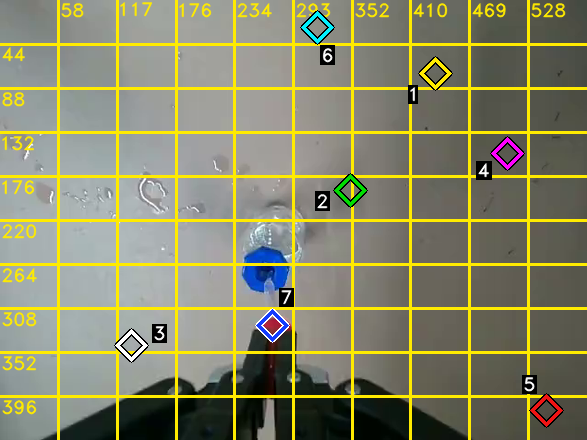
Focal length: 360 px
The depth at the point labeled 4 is 33.5 cm.
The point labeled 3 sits 42.6 cm from the camera.
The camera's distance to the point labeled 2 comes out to 35.5 cm.
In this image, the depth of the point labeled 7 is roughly 15.7 cm.
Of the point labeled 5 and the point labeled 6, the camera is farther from the point labeled 5.
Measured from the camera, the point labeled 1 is 32.0 cm away.
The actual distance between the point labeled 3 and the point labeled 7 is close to 34.3 cm.
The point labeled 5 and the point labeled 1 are 40.4 cm apart.
